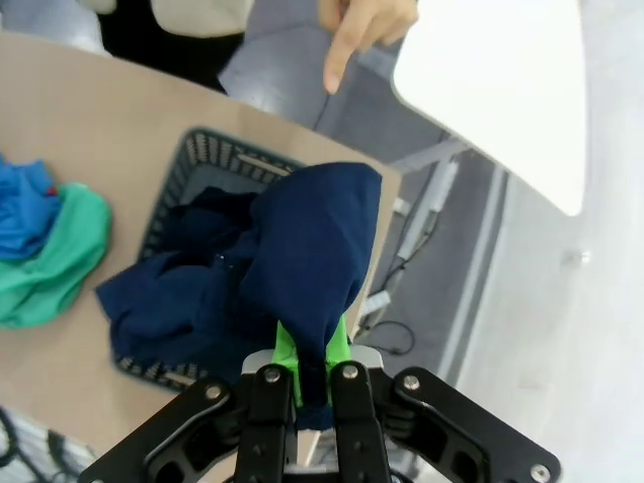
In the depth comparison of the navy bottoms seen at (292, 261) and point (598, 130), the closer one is the navy bottoms seen at (292, 261).
